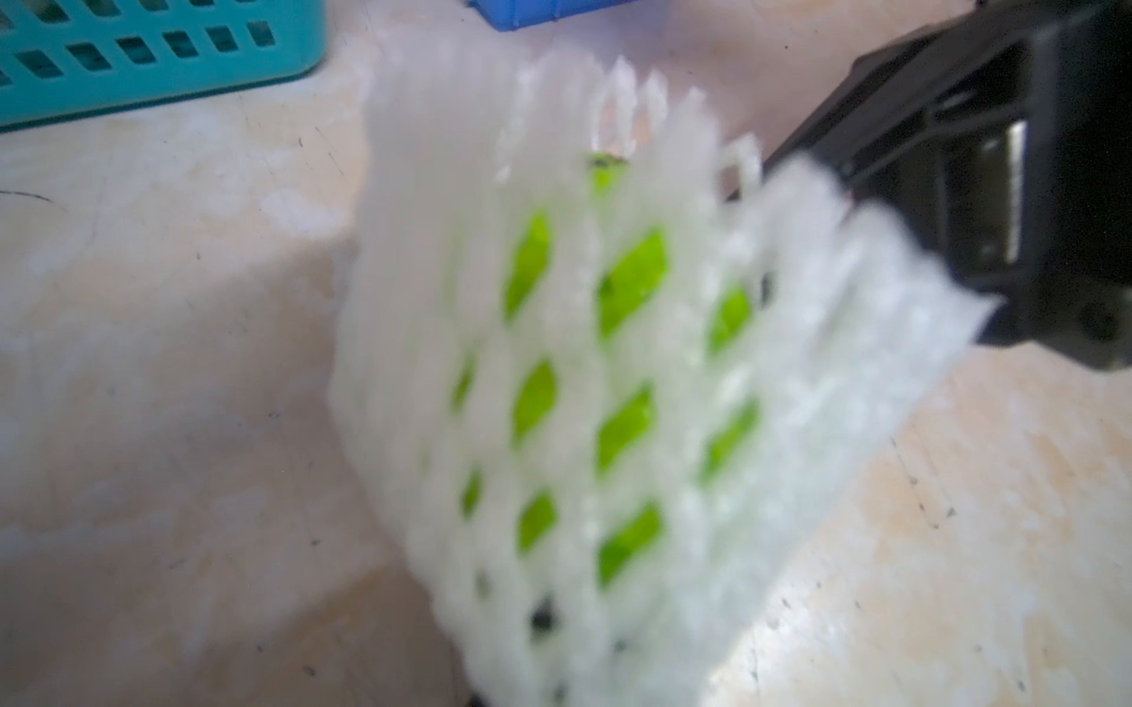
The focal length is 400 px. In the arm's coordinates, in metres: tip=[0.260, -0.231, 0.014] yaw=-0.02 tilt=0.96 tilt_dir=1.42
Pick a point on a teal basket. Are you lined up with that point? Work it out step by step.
Teal basket: pixel (115, 72)
Going straight down, the gripper lands at: (568, 573)
Error right in the picture ~ -0.135 m
Error up in the picture ~ 0.120 m
Picture right, in the arm's axes = (cos(yaw), sin(yaw)) = (cos(-0.02), sin(-0.02)) = (1.000, -0.020)
Picture up, in the arm's axes = (-sin(yaw), cos(yaw)) = (0.020, 1.000)
Move = error right * picture right + error up * picture up = -0.135 * (1.000, -0.020) + 0.120 * (0.020, 1.000) = (-0.133, 0.123) m
Target = tip + move = (0.260, -0.231) + (-0.133, 0.123) = (0.127, -0.108) m
Distance to move = sqrt((-0.133)**2 + 0.123**2) = 0.181 m
Lined up (within 0.02 m)? 0.181 >= 0.02, so no
